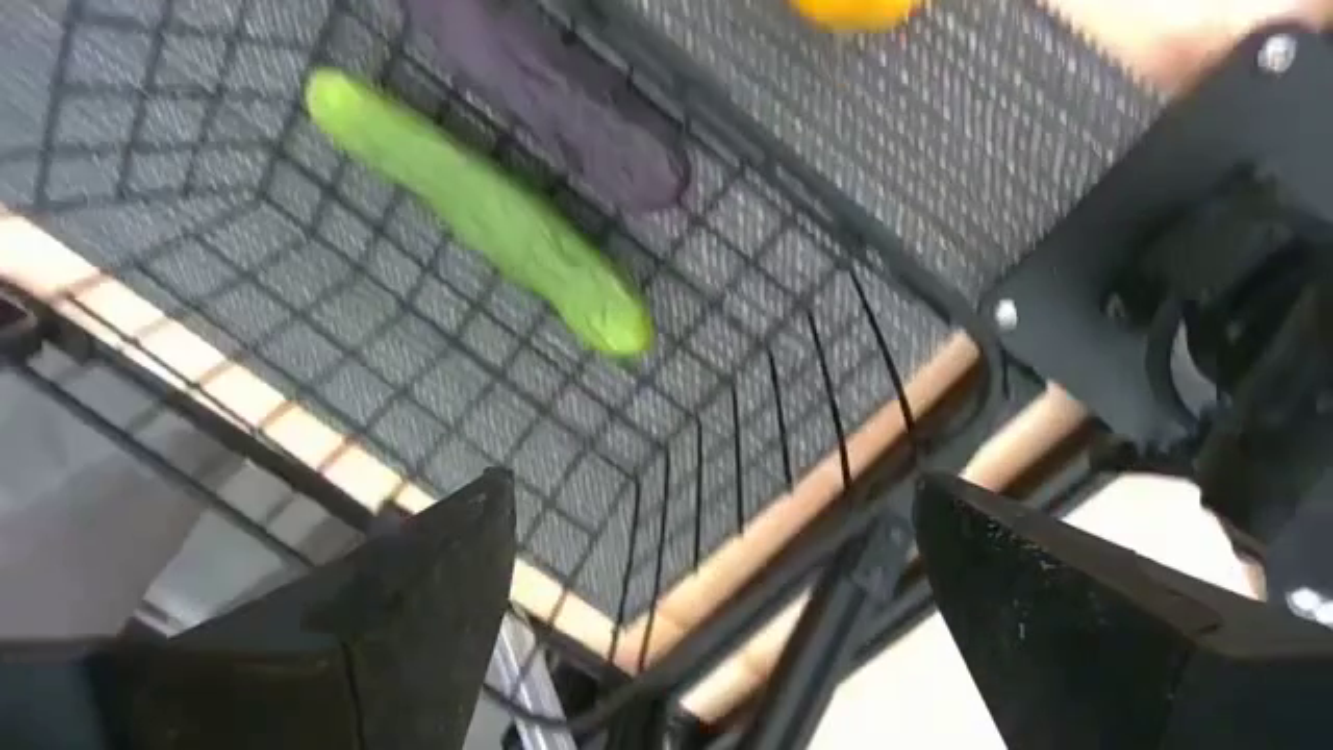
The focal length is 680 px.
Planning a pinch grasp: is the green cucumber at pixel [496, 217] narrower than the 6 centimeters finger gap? Yes
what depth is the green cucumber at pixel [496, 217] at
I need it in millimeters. Roughly 268 millimeters
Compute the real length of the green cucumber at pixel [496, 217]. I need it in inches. Roughly 6.6 inches
